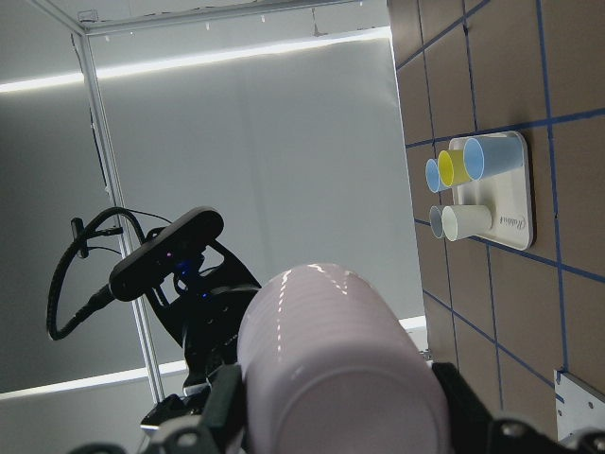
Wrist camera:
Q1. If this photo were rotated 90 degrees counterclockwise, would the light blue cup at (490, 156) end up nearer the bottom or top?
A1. top

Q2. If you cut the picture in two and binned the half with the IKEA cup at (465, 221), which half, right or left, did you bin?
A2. right

